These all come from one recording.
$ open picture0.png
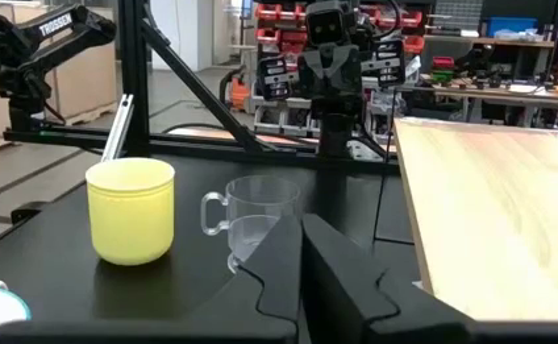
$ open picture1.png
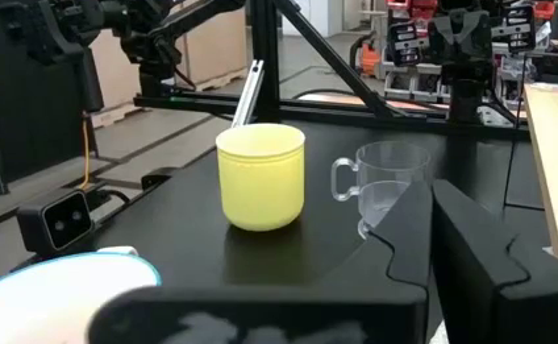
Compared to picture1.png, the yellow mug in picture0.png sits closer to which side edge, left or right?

left

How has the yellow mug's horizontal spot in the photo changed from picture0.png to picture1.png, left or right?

right

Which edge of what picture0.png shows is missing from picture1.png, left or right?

right

